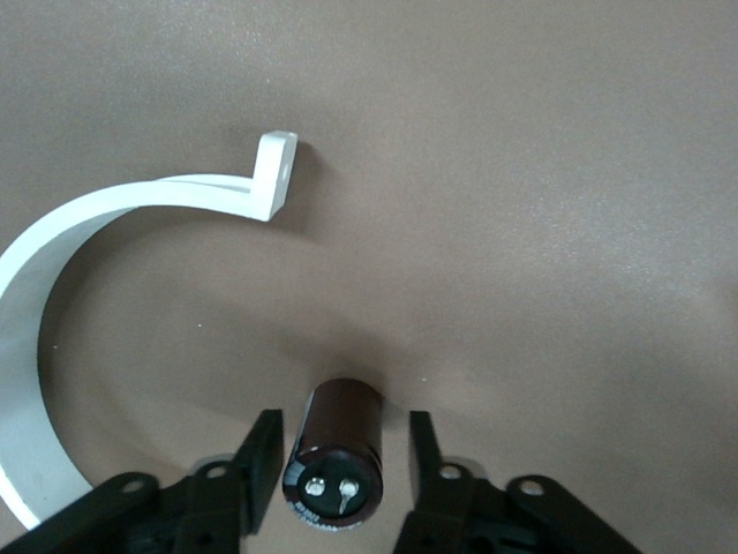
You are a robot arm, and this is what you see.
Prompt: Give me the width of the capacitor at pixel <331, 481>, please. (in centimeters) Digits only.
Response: 2.6

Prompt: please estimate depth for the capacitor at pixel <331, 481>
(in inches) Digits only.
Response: 4.9

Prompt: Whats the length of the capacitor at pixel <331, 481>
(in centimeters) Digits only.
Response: 5.1

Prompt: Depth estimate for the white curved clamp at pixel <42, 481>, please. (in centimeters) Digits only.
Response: 16.5

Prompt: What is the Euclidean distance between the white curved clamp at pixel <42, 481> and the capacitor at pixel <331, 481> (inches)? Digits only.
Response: 4.8

